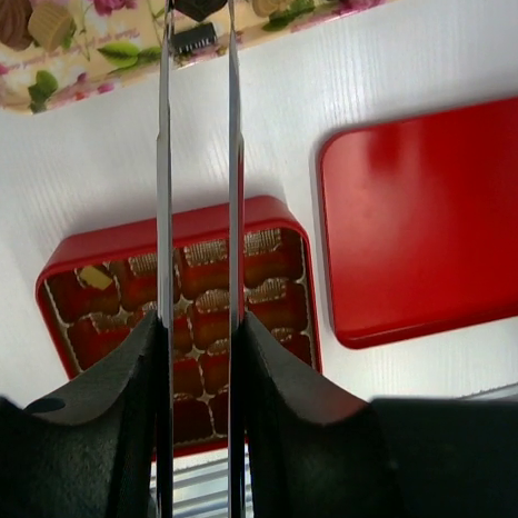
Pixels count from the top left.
- distance from fingertips to the chocolate located at 10,15: 22.3 cm
- forward gap from fingertips along the gripper's axis to the cream floral tray located at 111,51: 20.1 cm
- sideways alignment to the cream floral tray located at 111,51: left 5.7 cm
